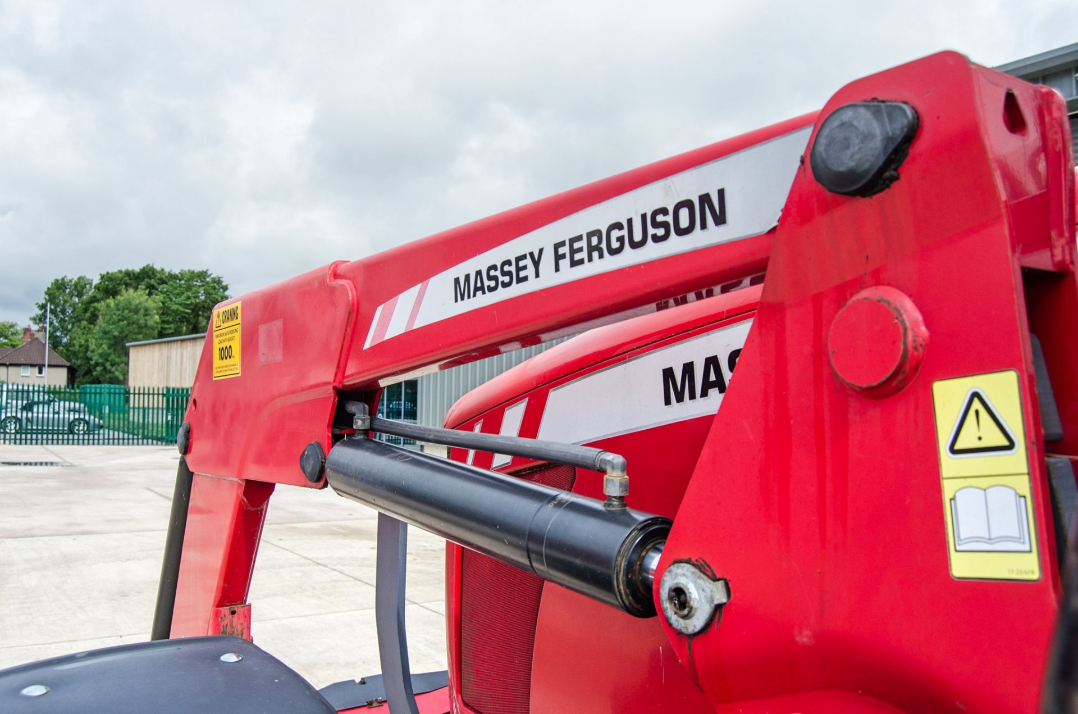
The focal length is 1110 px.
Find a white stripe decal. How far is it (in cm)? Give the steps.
Position in the image: (610, 241)
Edge pixels: (371, 328), (804, 147)
Apparent span = √((804 − 371)² + (328 − 147)²) = 469 px
Actual span ≈ 64.7 cm
Depth = focal length × actual span ÷ apparent span = 1110 × 64.7 ÷ 469 = 153.1 cm
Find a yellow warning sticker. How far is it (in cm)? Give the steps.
Position in the image: (986, 478)
Edge pixels: (973, 377), (997, 579)
Apparent span = √((997 − 973)² + (579 − 377)²) = 203 px
Actual span ≈ 20.6 cm
Depth = focal length × actual span ÷ apparent span = 1110 × 20.6 ÷ 203 = 112.6 cm
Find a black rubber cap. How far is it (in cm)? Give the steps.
Position in the image: (862, 147)
Edge pixels: (817, 180), (912, 108)
Apparent span = √((912 − 817)² + (180 − 108)²) = 119 px
Actual span ≈ 13.2 cm
Depth = focal length × actual span ÷ apparent span = 1110 × 13.2 ÷ 119 = 123.1 cm
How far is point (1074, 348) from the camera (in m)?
1.21
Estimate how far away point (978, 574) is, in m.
1.11
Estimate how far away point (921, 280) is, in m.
1.19
